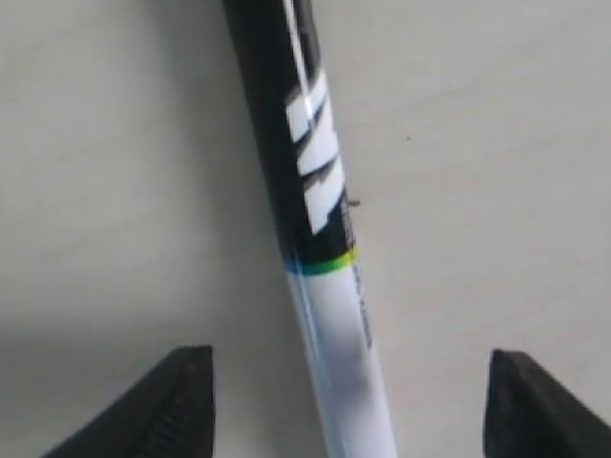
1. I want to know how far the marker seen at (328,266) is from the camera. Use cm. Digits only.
13.0
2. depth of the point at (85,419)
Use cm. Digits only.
15.8
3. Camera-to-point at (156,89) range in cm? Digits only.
12.8
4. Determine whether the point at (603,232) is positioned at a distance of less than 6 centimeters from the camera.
No
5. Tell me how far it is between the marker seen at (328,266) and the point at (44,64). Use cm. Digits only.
6.4
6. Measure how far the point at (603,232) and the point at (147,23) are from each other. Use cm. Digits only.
9.9
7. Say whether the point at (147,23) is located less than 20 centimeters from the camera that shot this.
Yes
